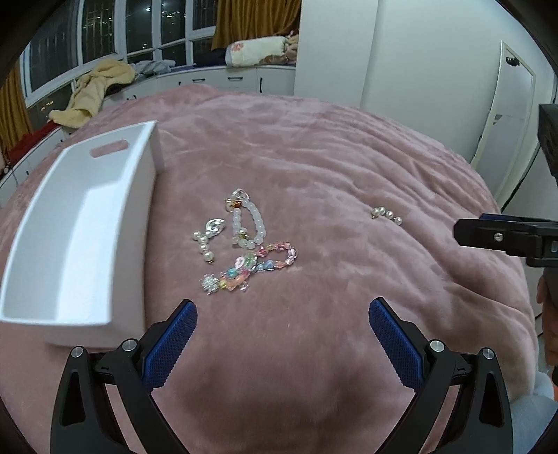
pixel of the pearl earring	[206, 238]
